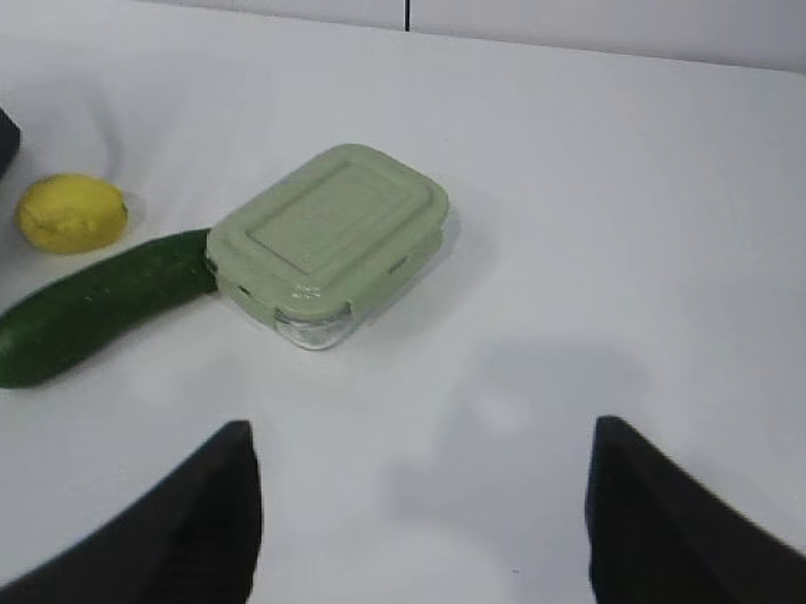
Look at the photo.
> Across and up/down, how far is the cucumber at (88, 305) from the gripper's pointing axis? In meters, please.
0.184 to the left and 0.087 down
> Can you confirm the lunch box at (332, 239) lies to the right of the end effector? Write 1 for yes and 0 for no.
0
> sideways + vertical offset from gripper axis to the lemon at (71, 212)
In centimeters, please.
21.6 to the left and 5.1 down
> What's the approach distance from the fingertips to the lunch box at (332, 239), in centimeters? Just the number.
29.6
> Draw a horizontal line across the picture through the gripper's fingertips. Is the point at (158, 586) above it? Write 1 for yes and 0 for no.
0
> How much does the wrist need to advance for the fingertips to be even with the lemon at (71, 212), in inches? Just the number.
13.6
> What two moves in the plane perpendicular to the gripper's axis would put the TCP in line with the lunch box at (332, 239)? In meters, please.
0.047 to the left and 0.055 down
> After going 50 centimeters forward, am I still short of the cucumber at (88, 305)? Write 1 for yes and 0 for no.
0
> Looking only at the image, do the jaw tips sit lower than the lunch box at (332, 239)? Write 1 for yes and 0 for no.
1
